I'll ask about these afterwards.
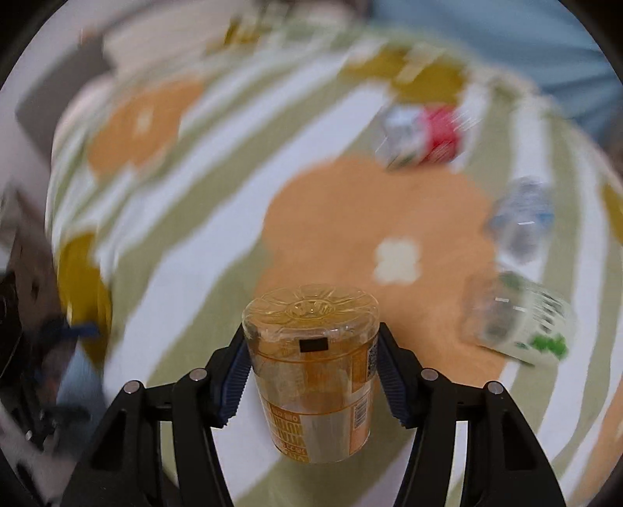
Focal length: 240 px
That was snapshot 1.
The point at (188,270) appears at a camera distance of 204 millimeters.
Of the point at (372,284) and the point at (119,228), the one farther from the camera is the point at (119,228).
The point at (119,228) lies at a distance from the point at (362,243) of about 296 millimeters.
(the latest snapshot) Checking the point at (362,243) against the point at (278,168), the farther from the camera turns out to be the point at (278,168).
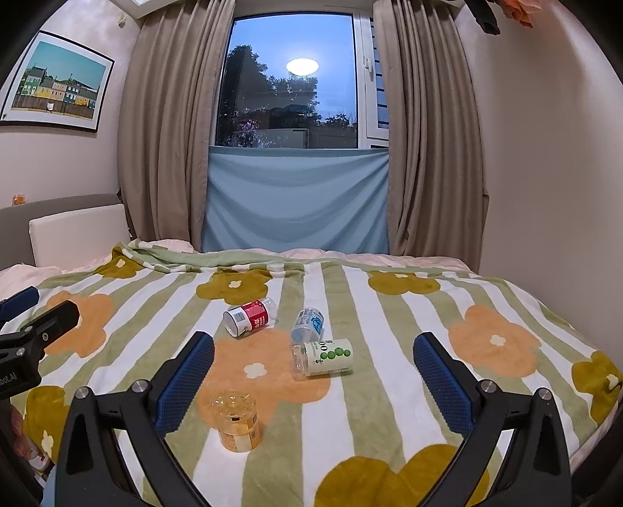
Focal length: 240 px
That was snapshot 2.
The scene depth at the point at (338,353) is 421 millimeters.
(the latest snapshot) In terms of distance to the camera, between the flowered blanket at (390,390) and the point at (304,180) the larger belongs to the point at (304,180).
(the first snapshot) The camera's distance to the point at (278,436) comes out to 99 millimeters.
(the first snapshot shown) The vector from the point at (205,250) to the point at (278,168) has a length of 115 millimeters.
